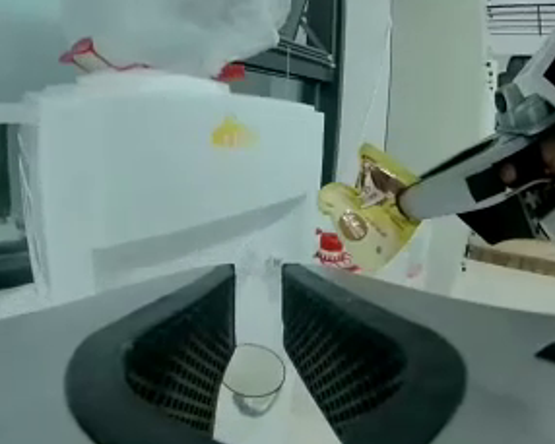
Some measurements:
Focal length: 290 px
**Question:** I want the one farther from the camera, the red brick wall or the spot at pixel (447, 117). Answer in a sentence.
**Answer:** This image doesn't seem to have a red brick wall in it.

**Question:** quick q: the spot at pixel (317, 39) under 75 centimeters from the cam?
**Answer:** no

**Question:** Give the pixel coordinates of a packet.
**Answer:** (369, 225)

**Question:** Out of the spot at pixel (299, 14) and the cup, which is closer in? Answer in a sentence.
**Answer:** Of the spot at pixel (299, 14) and the cup, the camera is closer to the cup.

